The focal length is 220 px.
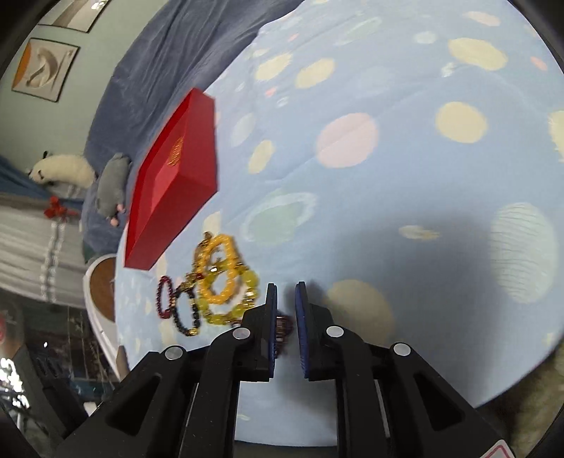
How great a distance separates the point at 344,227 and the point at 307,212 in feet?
0.096

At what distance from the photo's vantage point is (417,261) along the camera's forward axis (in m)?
0.093

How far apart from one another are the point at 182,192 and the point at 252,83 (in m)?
0.180

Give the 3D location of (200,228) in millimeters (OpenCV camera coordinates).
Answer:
(-92, -9, 233)

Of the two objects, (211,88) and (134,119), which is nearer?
(211,88)

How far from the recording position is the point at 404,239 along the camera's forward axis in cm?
10.0

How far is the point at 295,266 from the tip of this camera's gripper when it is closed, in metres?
0.022

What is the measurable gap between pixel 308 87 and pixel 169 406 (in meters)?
0.239

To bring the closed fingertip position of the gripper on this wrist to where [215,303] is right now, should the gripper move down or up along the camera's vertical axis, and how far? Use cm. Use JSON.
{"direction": "down", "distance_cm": 2.2}

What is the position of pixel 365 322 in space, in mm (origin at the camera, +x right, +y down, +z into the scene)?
(43, 45, 104)

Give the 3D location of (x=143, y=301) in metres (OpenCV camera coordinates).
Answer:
(-0.262, 0.120, 0.337)

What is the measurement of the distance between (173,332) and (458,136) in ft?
1.110

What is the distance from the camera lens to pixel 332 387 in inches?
4.09

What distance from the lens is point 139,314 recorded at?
13.80 inches

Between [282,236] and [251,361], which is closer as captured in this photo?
[251,361]

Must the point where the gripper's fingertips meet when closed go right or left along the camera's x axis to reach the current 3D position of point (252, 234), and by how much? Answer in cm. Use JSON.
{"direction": "left", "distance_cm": 2.6}

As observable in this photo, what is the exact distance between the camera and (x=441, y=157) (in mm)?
91

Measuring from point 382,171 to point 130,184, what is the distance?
4.313 ft

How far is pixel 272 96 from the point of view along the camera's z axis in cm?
20.6

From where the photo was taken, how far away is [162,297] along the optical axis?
279mm

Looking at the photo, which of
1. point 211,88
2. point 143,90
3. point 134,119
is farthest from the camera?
point 134,119

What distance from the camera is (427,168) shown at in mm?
96

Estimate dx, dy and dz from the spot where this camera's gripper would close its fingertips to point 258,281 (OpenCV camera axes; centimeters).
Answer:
(-1.9, -0.4, 3.0)

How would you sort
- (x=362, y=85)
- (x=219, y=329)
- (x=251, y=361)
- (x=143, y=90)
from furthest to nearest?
(x=143, y=90)
(x=219, y=329)
(x=362, y=85)
(x=251, y=361)

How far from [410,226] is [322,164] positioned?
0.074 metres

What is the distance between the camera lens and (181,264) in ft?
0.821

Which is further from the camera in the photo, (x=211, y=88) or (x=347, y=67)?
(x=211, y=88)
